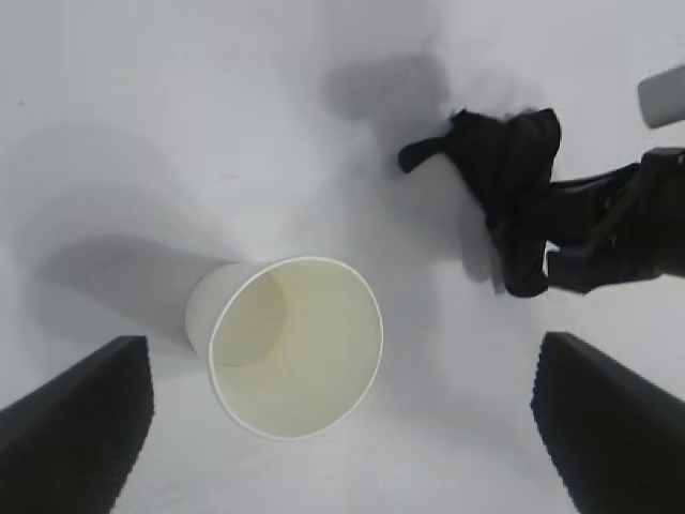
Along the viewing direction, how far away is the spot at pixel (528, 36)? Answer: About 355 mm
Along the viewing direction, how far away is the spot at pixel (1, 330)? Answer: About 216 mm
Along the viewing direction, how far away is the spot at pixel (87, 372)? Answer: About 100 mm
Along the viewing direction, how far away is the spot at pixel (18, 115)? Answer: About 217 mm
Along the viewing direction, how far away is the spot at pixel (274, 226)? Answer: About 274 mm
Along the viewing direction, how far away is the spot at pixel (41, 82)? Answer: About 220 mm
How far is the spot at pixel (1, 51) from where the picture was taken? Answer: About 213 mm
